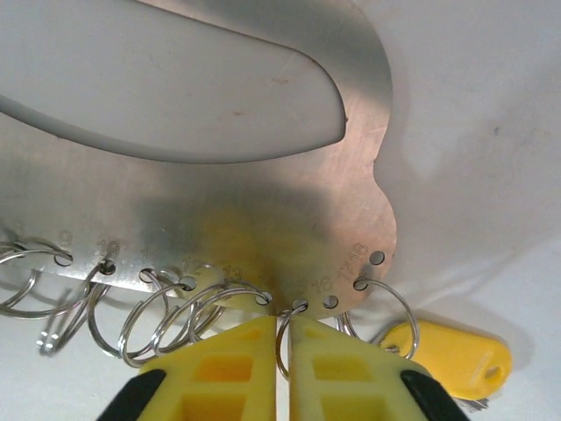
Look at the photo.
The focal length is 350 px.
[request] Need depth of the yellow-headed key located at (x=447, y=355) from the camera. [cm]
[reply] Approximately 10.8 centimetres.
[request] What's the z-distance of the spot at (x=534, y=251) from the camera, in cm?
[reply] I'd estimate 10.1 centimetres.
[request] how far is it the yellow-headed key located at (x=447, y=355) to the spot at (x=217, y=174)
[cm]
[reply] 9.1 centimetres or so.
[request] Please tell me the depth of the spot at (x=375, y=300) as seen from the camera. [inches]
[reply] It's roughly 4.0 inches from the lens.
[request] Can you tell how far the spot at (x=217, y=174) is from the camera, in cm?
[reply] Somewhere near 8.4 centimetres.
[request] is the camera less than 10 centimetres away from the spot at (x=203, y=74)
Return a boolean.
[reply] true
